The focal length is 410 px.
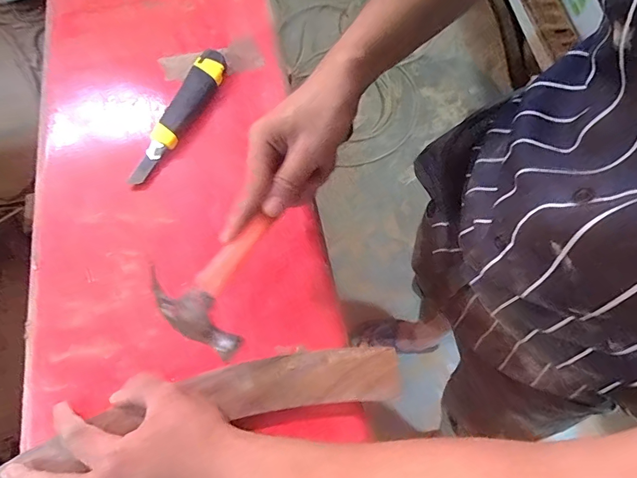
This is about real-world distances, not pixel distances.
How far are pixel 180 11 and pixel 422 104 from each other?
1.303 meters

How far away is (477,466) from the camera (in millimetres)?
179

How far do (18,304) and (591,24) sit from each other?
222.3cm

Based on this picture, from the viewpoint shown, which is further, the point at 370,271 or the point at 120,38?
the point at 370,271

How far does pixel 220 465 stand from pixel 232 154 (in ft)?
1.053

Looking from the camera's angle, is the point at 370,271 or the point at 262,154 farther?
the point at 370,271

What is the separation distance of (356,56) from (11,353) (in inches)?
60.39

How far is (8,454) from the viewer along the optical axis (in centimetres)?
125.3

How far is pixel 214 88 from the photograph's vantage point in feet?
1.614

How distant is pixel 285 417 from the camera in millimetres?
363

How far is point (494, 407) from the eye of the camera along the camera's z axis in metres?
0.520

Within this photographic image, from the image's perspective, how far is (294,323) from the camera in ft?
1.299

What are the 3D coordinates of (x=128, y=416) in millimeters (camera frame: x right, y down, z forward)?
(-165, 154, 354)

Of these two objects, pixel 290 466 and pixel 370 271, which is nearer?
pixel 290 466

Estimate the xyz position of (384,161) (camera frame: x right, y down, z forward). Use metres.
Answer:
(0.248, -0.293, 1.533)

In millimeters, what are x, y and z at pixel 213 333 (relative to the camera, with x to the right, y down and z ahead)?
(-81, 73, 315)

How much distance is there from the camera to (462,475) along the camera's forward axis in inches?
6.98

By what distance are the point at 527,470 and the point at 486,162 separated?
300 millimetres

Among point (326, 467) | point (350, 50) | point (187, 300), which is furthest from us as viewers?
point (350, 50)

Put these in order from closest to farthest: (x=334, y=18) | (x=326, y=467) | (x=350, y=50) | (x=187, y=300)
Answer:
(x=326, y=467)
(x=187, y=300)
(x=350, y=50)
(x=334, y=18)

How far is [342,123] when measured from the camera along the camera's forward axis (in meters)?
0.354

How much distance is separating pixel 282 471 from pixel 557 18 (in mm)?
1760

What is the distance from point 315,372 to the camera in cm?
36.2
